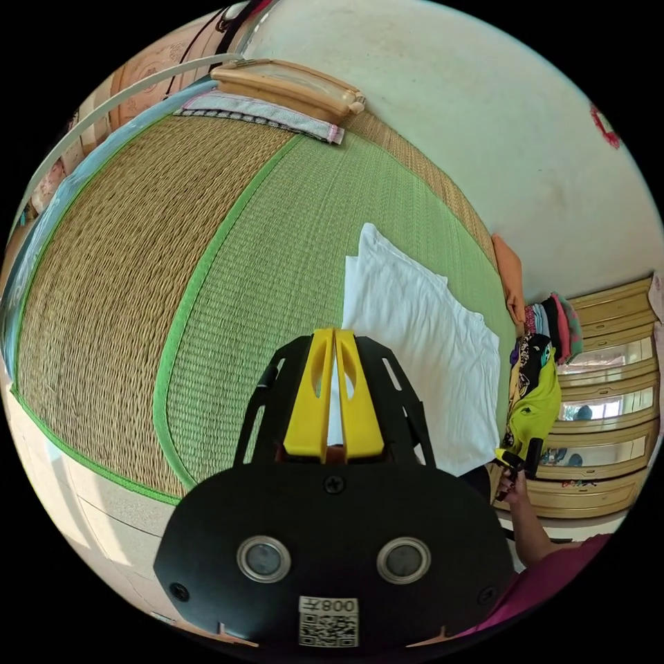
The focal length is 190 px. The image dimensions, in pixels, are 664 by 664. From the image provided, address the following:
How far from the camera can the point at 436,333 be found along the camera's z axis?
0.304m

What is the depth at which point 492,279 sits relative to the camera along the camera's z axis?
60.5cm

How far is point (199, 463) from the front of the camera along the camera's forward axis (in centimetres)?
13.1

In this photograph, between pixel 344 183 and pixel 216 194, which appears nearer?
pixel 216 194

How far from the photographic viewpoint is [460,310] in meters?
0.376

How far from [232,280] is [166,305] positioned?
0.236ft

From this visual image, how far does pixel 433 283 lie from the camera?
0.319 metres

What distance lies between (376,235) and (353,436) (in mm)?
297

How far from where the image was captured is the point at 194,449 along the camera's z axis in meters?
0.132

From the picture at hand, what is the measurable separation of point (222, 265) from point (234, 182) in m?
0.130

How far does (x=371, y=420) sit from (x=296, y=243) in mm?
216

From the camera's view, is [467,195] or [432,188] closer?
[432,188]

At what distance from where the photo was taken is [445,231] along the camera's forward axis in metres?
0.433

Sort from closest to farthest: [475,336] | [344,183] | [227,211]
[227,211] → [344,183] → [475,336]

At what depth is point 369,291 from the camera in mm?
240

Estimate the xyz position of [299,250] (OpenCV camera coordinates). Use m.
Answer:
(-0.041, -0.106, 0.218)

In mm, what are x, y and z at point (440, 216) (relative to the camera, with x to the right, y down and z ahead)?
(300, -343, 436)

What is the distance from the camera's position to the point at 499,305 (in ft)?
1.990

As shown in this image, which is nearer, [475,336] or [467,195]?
[475,336]

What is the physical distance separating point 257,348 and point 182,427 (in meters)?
0.105

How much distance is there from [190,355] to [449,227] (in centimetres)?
65.5

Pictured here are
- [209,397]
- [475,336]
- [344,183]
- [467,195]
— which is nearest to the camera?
[209,397]

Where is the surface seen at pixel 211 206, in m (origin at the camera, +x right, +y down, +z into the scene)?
(-0.145, -0.156, 0.172)
